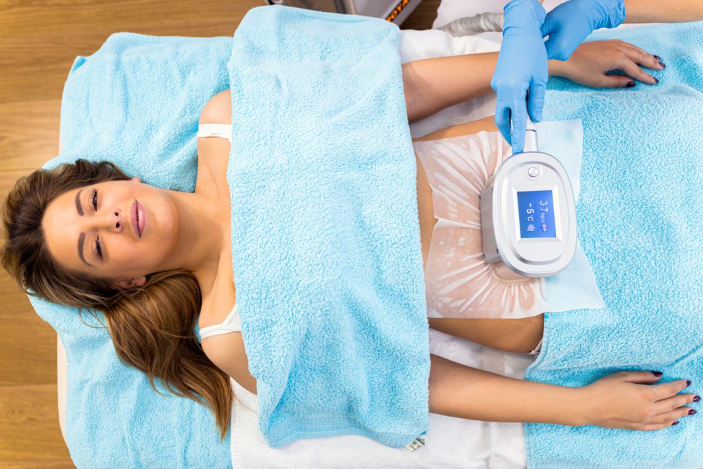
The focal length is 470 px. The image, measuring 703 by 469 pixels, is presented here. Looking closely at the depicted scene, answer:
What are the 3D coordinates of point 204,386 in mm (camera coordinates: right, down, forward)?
(-307, 316, 979)

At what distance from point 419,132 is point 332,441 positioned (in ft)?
2.28

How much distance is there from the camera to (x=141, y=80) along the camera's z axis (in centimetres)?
108

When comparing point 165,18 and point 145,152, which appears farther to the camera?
point 165,18

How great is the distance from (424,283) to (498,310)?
0.45 ft

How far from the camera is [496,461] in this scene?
946 millimetres

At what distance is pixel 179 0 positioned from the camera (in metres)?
1.37

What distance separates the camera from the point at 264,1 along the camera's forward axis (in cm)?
133

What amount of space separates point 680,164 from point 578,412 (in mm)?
480

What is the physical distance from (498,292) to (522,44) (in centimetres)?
41

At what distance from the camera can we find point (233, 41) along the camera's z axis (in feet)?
3.45

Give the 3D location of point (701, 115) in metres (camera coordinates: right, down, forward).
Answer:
(0.63, -0.21, 0.84)

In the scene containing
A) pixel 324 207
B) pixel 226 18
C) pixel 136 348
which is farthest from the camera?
pixel 226 18

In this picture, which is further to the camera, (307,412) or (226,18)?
(226,18)

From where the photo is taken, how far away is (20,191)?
93 centimetres

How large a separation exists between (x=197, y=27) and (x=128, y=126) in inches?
19.2

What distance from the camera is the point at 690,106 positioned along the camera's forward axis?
0.84 m

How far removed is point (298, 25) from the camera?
3.26 ft

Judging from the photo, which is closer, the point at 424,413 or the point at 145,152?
the point at 424,413

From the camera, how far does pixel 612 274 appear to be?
31.8 inches

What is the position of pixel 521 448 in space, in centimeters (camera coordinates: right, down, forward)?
(34, 43, 94)

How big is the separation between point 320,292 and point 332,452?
393 mm

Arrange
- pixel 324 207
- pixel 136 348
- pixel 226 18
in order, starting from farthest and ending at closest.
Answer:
1. pixel 226 18
2. pixel 136 348
3. pixel 324 207
